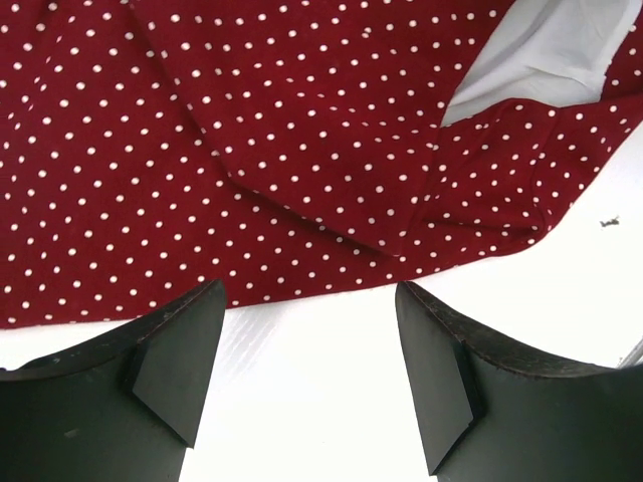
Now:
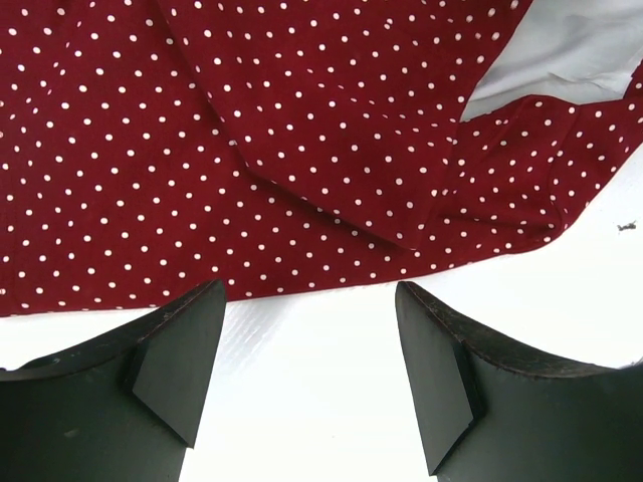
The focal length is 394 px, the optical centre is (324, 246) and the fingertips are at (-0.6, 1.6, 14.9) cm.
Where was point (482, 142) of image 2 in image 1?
[463, 146]
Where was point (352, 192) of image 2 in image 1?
[333, 200]
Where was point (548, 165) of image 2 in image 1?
[530, 167]
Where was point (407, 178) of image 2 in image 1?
[387, 185]
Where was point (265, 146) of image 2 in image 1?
[247, 156]
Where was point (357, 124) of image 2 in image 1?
[336, 132]
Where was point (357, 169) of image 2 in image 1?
[337, 177]
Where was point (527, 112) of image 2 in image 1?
[507, 115]
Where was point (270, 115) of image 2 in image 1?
[251, 126]
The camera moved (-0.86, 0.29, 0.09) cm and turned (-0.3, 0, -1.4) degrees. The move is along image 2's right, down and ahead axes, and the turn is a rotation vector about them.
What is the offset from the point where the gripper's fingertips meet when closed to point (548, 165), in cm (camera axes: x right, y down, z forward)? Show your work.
Same point in image 1: (530, 167)
Lens distortion: small
Without the rotation = (530, 167) rotated by (0.3, 0, 1.4) degrees = (532, 170)
Shift in x = 532 - 548 = -16 px
Pixels from centre = 532 - 324 = 208 px
Depth = (focal length · move right - pixels from centre · move ahead) / shift = (394 · (-0.86) - 208 · 0.09) / (-16) = (-338.84 - 18.72) / (-16) = -357.56 / (-16) = 22.3 cm
Right of the camera ≈ 12.8 cm
Down from the camera ≈ -4.7 cm
Offset = (right, down, depth) - fingertips = (12.8, -4.7, 22.3) - (-0.6, 1.6, 14.9) = (13.4, -6.3, 7.4) cm
If I closed now, would that point be between the fingertips? no
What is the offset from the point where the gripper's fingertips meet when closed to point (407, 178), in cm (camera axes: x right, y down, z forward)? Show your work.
Same point in image 1: (387, 185)
Lens distortion: small
Without the rotation = (387, 185) rotated by (0.3, 0, 1.4) degrees = (389, 184)
Shift in x = 389 - 407 = -18 px
Pixels from centre = 389 - 324 = 65 px
Depth = (focal length · move right - pixels from centre · move ahead) / shift = (394 · (-0.86) - 65 · 0.09) / (-18) = (-338.84 - 5.85) / (-18) = -344.69 / (-18) = 19.1 cm
Right of the camera = (x - centre x) · depth / focal length = (407 - 324) · 19.1 / 394 = 4.0 cm
Down from the camera = (y - centre y) · depth / focal length = (178 - 246) · 19.1 / 394 = -3.3 cm
Offset = (right, down, depth) - fingertips = (4.0, -3.3, 19.1) - (-0.6, 1.6, 14.9) = (4.6, -4.9, 4.2) cm
If I closed now, would that point be between the fingertips? no
